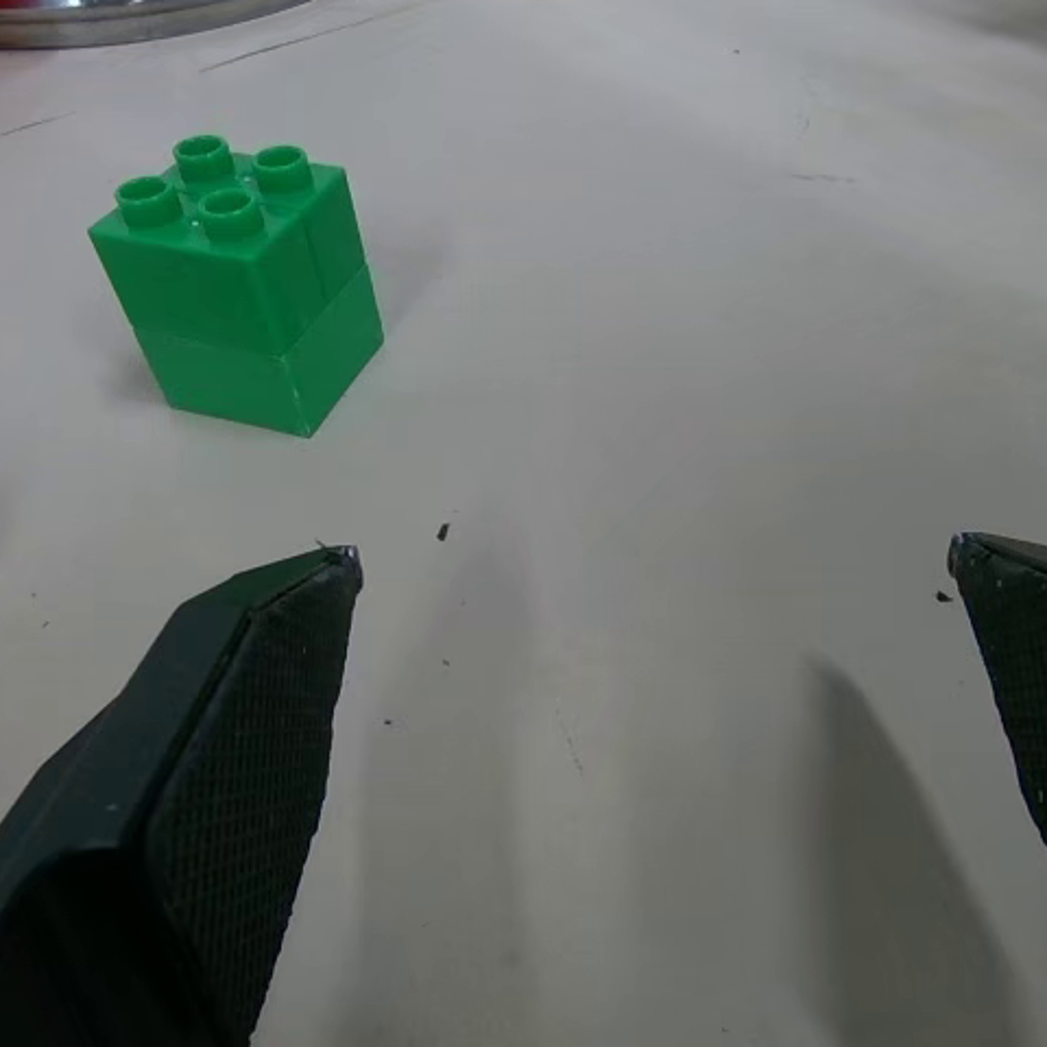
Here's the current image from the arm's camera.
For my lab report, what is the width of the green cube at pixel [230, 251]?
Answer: 4.5 cm
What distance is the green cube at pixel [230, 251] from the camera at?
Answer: 13.9 cm
